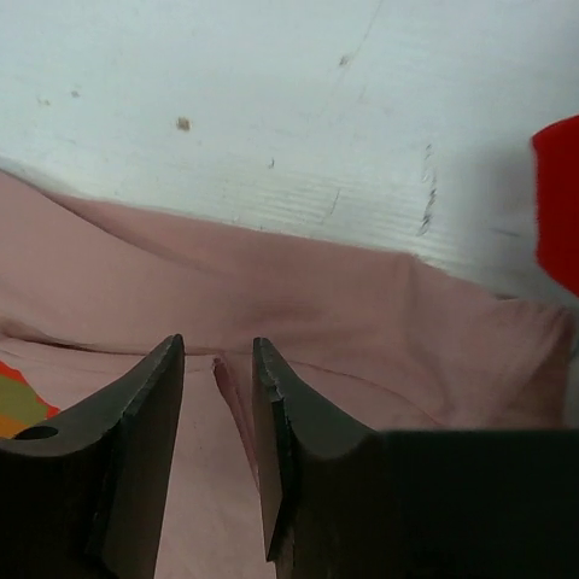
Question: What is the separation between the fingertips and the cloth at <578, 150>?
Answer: approx 111 mm

